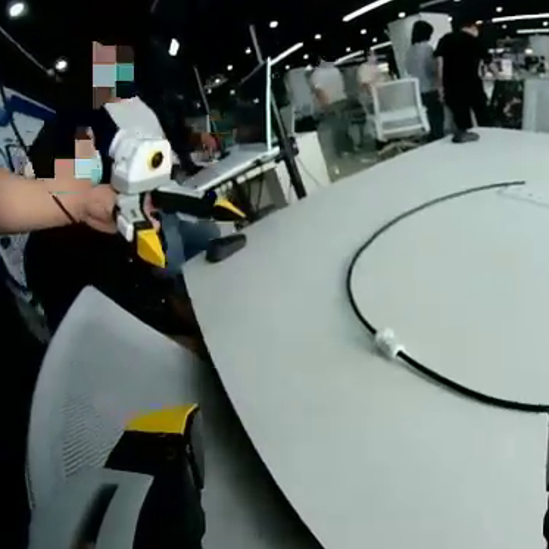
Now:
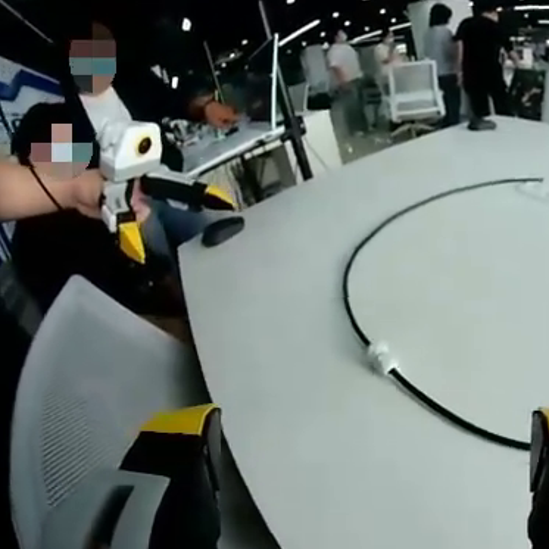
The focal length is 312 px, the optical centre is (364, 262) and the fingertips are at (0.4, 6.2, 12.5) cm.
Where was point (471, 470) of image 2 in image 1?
[480, 436]
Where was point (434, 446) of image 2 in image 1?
[444, 417]
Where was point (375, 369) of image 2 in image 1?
[383, 353]
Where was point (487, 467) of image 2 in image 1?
[497, 434]
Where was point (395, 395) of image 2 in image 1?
[404, 375]
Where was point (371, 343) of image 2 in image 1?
[377, 331]
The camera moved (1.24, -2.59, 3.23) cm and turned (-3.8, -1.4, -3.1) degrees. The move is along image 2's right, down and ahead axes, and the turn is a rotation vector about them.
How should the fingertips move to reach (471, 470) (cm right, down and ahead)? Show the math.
Match in image 1: (480, 436)
Lens distortion: too large to triangulate
Depth: about 18.4 cm
Right of the camera: about 8.0 cm
Down from the camera: about 15.4 cm
Offset = (right, down, depth) - fingertips = (8.0, 15.4, 18.4) - (0.4, 6.2, 12.5) = (7.6, 9.2, 5.9) cm
Would closing now pinch that exact spot? no
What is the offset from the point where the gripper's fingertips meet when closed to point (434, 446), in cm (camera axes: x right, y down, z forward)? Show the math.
Match in image 1: (444, 417)
Lens distortion: too large to triangulate
Depth: about 20.8 cm
Right of the camera: about 5.5 cm
Down from the camera: about 14.3 cm
Offset = (right, down, depth) - fingertips = (5.5, 14.3, 20.8) - (0.4, 6.2, 12.5) = (5.1, 8.1, 8.3) cm
Would closing now pinch that exact spot? no
